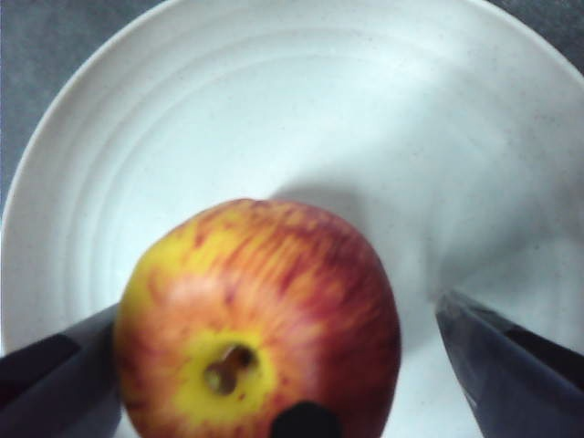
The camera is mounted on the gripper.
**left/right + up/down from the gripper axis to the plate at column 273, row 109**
0.9 cm left, 5.6 cm up

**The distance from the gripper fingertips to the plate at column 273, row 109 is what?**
6.4 cm

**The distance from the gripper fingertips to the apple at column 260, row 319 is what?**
5.6 cm

